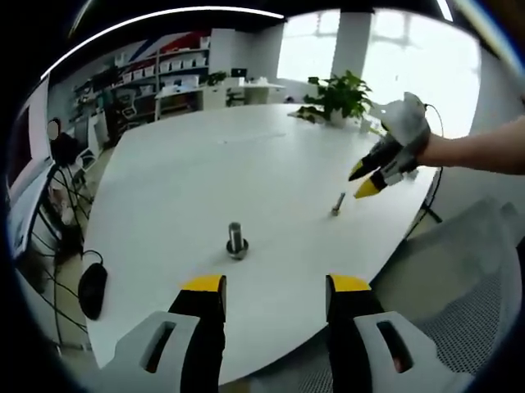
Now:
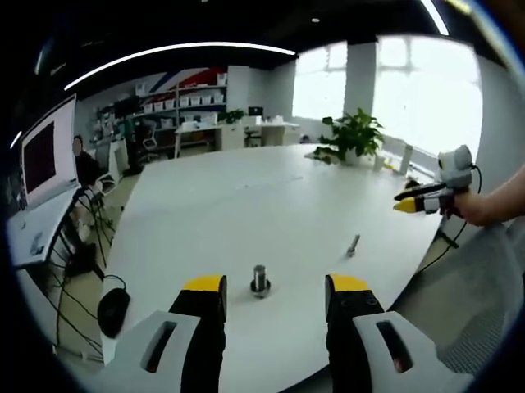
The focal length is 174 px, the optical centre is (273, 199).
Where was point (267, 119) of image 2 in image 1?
[250, 80]
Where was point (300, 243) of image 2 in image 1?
[281, 200]
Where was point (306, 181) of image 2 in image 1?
[289, 138]
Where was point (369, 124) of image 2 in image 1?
[357, 87]
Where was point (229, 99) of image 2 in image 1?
[211, 62]
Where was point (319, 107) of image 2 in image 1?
[306, 70]
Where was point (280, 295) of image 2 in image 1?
[259, 256]
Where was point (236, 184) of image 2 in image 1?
[215, 142]
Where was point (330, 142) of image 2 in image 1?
[316, 101]
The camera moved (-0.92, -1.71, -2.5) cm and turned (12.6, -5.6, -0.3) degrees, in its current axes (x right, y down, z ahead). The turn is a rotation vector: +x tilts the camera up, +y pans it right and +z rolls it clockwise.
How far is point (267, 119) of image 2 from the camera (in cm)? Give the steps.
Match in image 1: (250, 80)
Lens distortion: too large to triangulate
Depth by eye ≈ 371.9 cm
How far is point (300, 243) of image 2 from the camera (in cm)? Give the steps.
Match in image 1: (281, 200)
Lens distortion: small
With the camera's turn undone = (281, 200) rotated by (-12.6, 5.6, 0.3) degrees = (299, 239)
Parallax in y = 239 - 243 = -4 px, too small to triangulate
Depth by eye ≈ 40.2 cm
